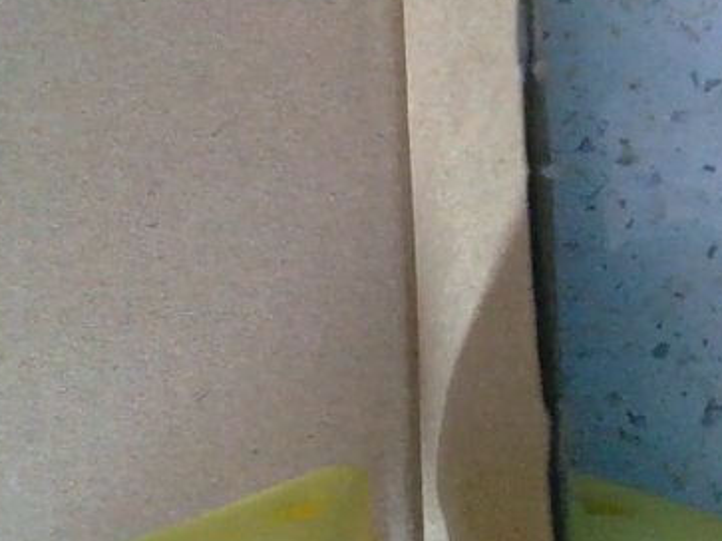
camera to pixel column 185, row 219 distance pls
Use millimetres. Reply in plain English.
Pixel column 185, row 219 appears at a camera distance of 127 millimetres.
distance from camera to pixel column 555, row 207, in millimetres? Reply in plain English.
The camera sees pixel column 555, row 207 at a depth of 106 millimetres.
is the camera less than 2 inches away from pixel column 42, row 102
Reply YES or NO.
NO
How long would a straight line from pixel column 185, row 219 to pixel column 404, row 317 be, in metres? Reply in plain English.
The actual distance between pixel column 185, row 219 and pixel column 404, row 317 is close to 0.040 metres.
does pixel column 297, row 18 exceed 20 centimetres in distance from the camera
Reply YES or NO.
NO
